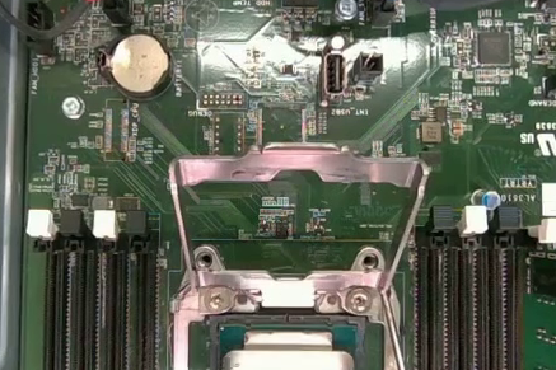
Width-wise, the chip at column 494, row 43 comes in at 1.2 centimeters.
